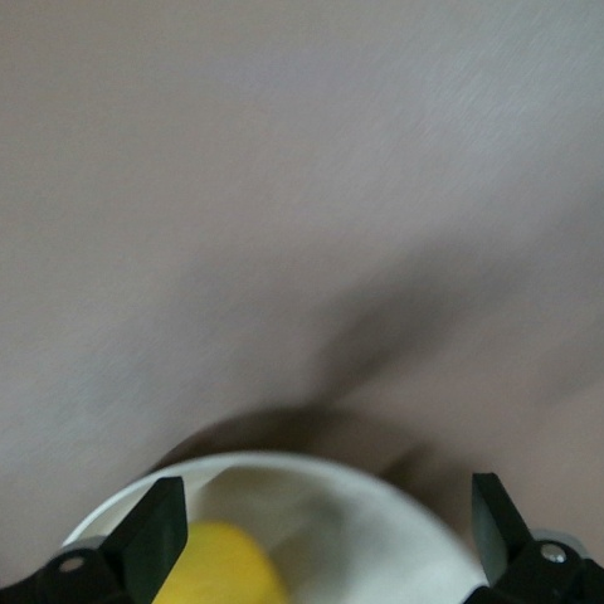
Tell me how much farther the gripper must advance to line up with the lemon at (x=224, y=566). 0.5 inches forward.
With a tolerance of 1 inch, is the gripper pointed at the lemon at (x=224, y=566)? No.
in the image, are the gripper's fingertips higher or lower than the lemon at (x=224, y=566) Higher.
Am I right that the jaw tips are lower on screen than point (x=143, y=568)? No.
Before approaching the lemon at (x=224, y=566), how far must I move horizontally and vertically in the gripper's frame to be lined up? 1.6 inches left, 1.6 inches down.
